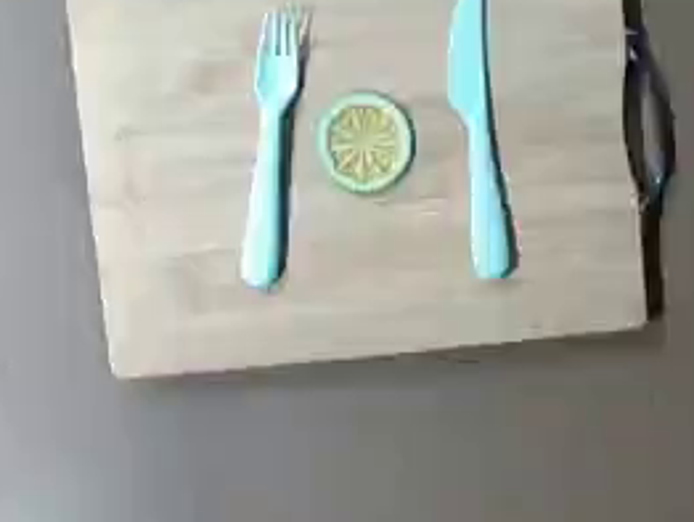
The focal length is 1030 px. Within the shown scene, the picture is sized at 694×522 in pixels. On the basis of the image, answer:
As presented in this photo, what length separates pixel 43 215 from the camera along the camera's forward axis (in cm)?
66.5

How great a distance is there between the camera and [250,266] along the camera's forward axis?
63.2 cm

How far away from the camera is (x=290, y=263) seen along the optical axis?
0.633 meters

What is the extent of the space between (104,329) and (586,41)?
1.117 ft

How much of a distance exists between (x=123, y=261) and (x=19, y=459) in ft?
0.486

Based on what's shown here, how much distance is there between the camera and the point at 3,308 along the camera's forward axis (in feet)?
2.185

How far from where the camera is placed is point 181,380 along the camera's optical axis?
2.137ft

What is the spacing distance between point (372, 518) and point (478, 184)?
217mm

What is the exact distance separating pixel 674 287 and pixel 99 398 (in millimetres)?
366

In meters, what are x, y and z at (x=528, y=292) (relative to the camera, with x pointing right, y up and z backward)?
(0.110, -0.020, -0.619)

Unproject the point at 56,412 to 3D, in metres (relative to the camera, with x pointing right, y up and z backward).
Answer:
(-0.185, -0.098, -0.660)

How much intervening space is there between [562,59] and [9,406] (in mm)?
407

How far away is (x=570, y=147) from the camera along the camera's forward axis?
2.036ft

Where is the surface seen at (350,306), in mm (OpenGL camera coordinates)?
(3, -29, -629)

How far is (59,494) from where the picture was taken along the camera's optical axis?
0.657m

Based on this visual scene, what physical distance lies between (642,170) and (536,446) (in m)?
0.179

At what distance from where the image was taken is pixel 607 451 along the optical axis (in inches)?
24.38

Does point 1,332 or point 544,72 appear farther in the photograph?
point 1,332

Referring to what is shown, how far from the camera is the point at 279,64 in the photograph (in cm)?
63.8

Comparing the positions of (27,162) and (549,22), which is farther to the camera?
(27,162)
